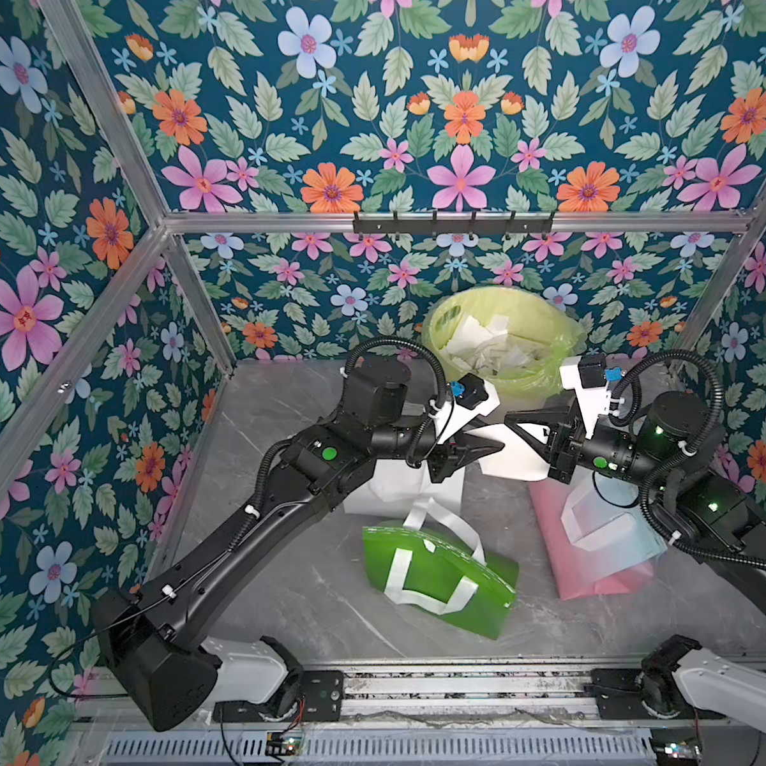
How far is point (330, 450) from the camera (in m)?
0.502
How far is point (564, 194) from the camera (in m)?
0.916
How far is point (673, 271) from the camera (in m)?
1.060
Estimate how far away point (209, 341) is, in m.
1.180
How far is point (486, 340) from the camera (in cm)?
100.8
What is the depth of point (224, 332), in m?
1.192
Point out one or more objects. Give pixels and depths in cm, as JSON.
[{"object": "green white paper bag", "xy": [434, 562], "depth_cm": 69.0}, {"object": "aluminium base rail", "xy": [507, 696], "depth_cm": 76.2}, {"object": "shredded paper scraps in bin", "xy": [492, 349], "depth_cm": 102.3}]
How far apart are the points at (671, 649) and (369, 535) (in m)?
0.466
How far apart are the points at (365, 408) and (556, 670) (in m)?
0.593
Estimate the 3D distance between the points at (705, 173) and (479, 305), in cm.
48.9
